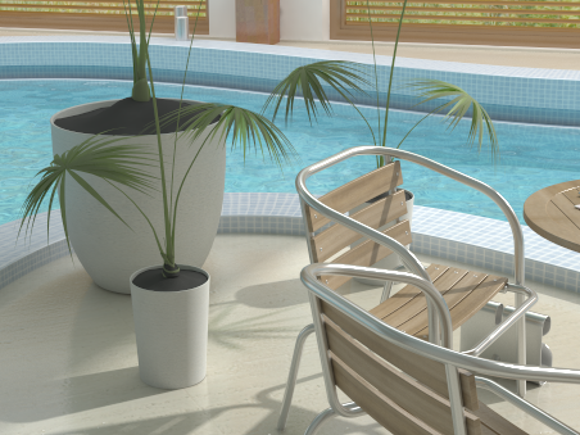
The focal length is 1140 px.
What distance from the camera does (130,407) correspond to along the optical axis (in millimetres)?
3377

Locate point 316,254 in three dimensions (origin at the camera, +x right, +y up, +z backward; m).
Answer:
(0.07, -0.10, -3.05)

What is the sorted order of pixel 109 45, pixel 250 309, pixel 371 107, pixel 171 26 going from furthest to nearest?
pixel 171 26
pixel 109 45
pixel 371 107
pixel 250 309

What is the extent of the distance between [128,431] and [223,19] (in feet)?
23.7

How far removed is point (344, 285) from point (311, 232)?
1308 mm

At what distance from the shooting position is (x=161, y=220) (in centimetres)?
403

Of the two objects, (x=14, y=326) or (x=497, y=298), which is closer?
(x=14, y=326)

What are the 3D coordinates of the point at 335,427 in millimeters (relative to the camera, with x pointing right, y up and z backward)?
(126, -595, -3280)

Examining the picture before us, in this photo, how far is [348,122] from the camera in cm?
809

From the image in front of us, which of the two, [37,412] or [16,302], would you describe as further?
[16,302]

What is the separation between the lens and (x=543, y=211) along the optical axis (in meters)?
2.83

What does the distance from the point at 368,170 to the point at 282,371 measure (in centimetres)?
338

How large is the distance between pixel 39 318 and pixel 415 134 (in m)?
4.22

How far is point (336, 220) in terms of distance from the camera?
294cm

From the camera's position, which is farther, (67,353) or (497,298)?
(497,298)

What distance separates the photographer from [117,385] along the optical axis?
138 inches

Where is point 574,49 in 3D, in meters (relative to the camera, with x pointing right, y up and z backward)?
(2.28, 1.36, -9.39)

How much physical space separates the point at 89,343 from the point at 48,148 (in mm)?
3827

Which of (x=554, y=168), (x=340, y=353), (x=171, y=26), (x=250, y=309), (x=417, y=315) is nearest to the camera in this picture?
(x=340, y=353)

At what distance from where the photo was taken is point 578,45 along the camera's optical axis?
9.40m

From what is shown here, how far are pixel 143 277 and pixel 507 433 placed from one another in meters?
1.37

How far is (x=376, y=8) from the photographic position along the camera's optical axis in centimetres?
1009

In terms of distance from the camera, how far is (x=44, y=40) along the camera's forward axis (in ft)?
31.8
